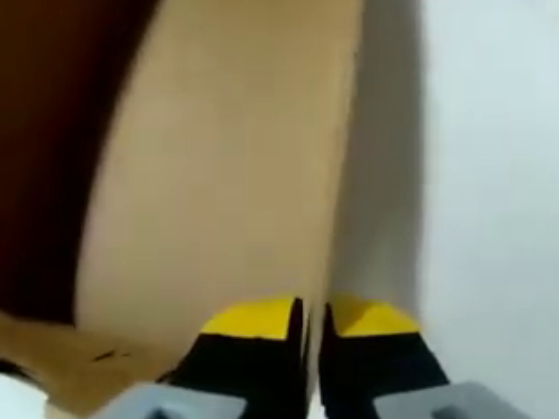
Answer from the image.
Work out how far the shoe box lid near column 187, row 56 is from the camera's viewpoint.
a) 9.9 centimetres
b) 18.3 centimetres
b
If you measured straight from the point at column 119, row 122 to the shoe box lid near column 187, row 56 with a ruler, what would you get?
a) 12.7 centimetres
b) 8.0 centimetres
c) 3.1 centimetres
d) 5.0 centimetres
d
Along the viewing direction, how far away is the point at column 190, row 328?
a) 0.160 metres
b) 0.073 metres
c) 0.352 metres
a
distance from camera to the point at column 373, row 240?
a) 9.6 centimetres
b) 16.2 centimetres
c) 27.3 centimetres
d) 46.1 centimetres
b
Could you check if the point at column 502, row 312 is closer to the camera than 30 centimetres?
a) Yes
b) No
a
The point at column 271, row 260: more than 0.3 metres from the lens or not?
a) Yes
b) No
b
